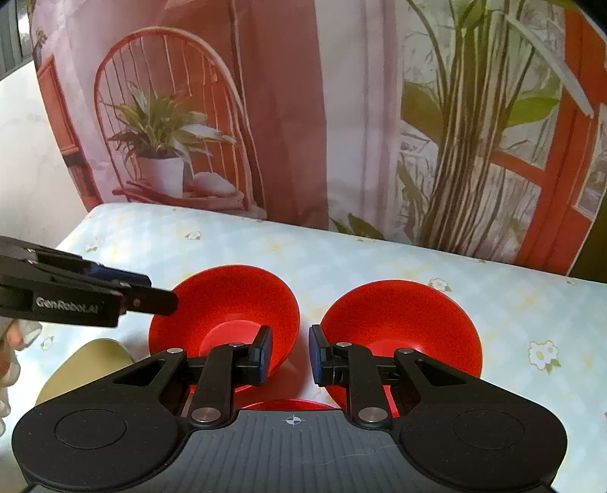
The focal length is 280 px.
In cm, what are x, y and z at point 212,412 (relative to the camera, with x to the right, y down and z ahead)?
(-1.8, 3.3, 5.6)

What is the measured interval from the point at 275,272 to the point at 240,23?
32.2 centimetres

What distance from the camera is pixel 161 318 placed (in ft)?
0.702

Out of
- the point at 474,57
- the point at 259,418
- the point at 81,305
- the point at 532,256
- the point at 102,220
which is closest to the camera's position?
the point at 259,418

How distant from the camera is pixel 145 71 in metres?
0.352

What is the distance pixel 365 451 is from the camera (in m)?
0.045

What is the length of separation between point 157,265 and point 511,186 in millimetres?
456

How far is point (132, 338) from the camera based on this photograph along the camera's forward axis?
0.258 metres

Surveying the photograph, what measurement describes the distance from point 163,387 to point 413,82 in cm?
33.8

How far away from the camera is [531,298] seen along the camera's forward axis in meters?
0.238

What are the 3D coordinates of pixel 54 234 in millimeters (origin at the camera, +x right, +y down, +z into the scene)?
(-939, -116, 833)

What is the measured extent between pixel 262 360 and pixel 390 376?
4.4 centimetres

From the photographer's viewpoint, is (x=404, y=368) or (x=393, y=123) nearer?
(x=404, y=368)

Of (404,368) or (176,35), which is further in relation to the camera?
(176,35)

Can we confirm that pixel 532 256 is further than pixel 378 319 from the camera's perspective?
Yes

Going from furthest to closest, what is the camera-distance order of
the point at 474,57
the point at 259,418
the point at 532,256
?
the point at 532,256 > the point at 474,57 > the point at 259,418

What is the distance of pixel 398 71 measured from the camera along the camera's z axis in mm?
242

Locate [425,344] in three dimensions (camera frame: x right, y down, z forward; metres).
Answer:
(0.111, 0.067, 0.209)

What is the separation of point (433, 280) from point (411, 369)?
236 millimetres

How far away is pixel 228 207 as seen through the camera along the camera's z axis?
501 mm

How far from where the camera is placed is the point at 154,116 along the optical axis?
1.372 feet

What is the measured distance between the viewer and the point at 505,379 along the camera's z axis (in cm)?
18.0

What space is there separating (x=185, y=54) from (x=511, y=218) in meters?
0.506
